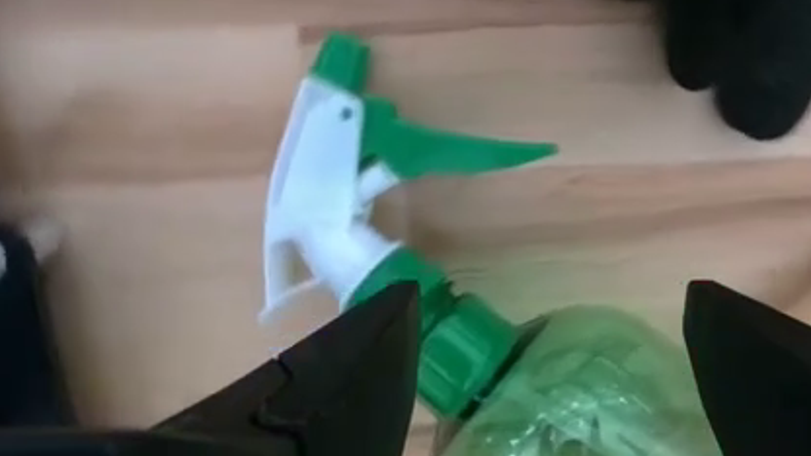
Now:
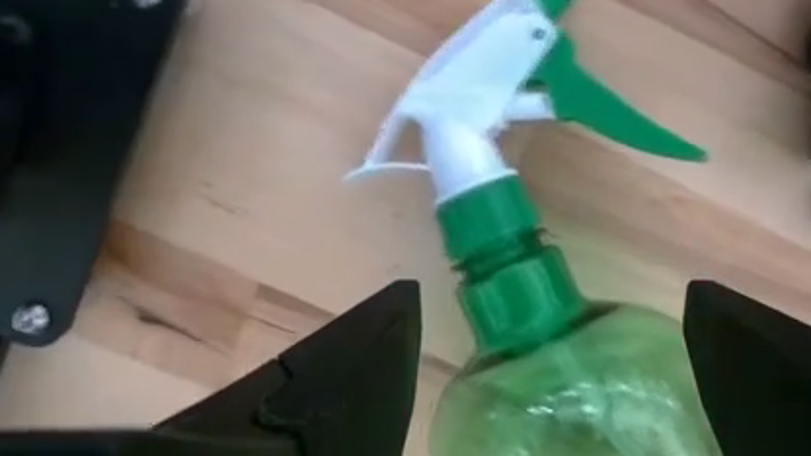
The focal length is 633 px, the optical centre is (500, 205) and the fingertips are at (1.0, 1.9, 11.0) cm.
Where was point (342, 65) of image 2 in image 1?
[208, 221]
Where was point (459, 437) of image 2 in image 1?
out of view
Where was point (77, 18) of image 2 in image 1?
out of view
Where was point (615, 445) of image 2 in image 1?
[604, 454]
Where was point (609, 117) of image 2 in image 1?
[453, 155]
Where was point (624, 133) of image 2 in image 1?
[474, 162]
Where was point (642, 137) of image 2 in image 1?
[492, 159]
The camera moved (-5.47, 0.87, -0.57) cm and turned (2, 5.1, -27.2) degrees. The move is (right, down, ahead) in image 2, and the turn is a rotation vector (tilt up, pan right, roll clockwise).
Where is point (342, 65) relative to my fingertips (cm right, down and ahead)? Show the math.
Same point in image 1: (208, 221)
Lens distortion: small
With the camera's turn undone = (208, 221) rotated by (-2, -5.1, 27.2) degrees = (161, 89)
Disparity in x = 161 − 342 = -181 px
Pixels from centre = 161 − 500 = -339 px
Depth = (focal length × move right − pixels from centre × move ahead) / disparity = (633 × (-5.47) − (-339) × (-0.57)) / (-181) = (-3462.51 − 193.23) / (-181) = -3655.74 / (-181) = 20.2 cm
Right of the camera = (x − centre x) × depth / focal length = (342 − 500) × 20.2 / 633 = -5.0 cm
Down from the camera = (y − centre y) × depth / focal length = (65 − 205) × 20.2 / 633 = -4.5 cm
From the fingertips = (right, down, depth) − fingertips = (-5.0, -4.5, 20.2) − (1.0, 1.9, 11.0) = (-6.0, -6.4, 9.2) cm
Would closing now pinch that exact spot? no
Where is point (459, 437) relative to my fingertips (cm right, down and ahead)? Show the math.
Same point in image 1: out of view, so can't triangulate
Depth by eye ≈ 16.4 cm
Right of the camera = (x − centre x) × depth / focal length = (459 − 500) × 16.4 / 633 = -1.1 cm
Down from the camera = (y − centre y) × depth / focal length = (437 − 205) × 16.4 / 633 = 6.0 cm
From the fingertips = (right, down, depth) − fingertips = (-1.1, 6.0, 16.4) − (1.0, 1.9, 11.0) = (-2.1, 4.1, 5.4) cm
Would closing now pinch that exact spot? no
